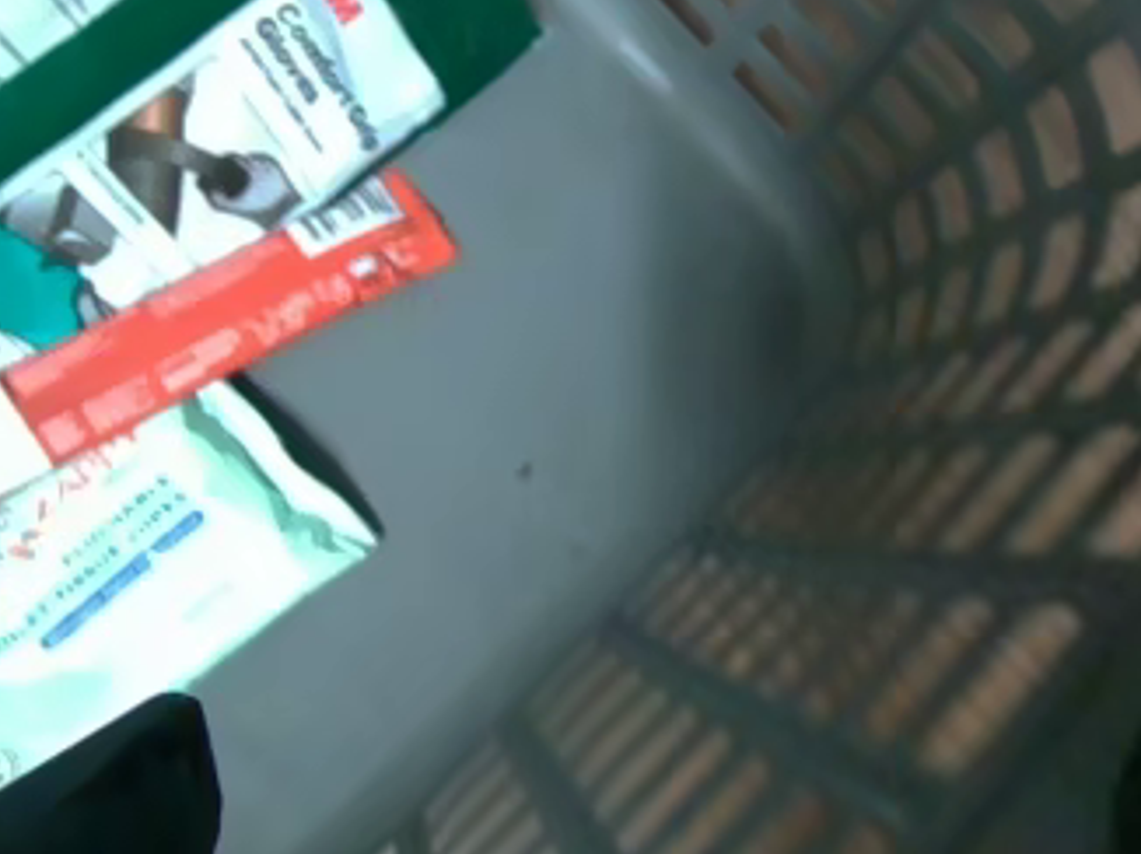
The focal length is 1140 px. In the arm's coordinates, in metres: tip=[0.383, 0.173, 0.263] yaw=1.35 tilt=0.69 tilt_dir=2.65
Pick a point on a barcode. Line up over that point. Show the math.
Barcode: at (365, 211)
Spot straight below the gripper: (492, 655)
Error right in the image ≈ -0.043 m
Error up in the image ≈ 0.127 m
Image right, in the arm's axes = (cos(yaw), sin(yaw)) = (cos(1.35), sin(1.35)) = (0.219, 0.976)
Image up, in the arm's axes = (-sin(yaw), cos(yaw)) = (-0.976, 0.219)
Move = error right × image right + error up × image up = -0.043 × (0.219, 0.976) + 0.127 × (-0.976, 0.219) = (-0.133, -0.014) m
Goal = tip + move = (0.383, 0.173) + (-0.133, -0.014) = (0.250, 0.159) m
Distance to move = √((-0.133)² + (-0.014)²) = 0.134 m
Lined up to begin with (within 0.02 m)? 0.134 ≥ 0.02, so no
